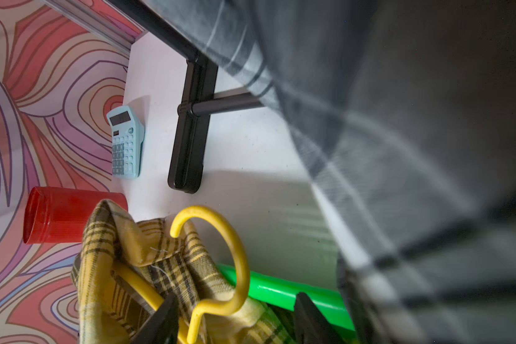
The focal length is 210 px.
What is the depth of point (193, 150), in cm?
32.3
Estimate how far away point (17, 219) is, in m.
0.466
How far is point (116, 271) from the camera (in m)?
0.176
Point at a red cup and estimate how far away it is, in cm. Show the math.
Pixel: (60, 219)
Endpoints: (74, 189), (74, 242)
Size in pixels = 242 - 189 = 53 px
Real size ≈ 9.9 cm
Depth = focal length × real size / size in pixels = 210 × 9.9 / 53 = 39.2 cm
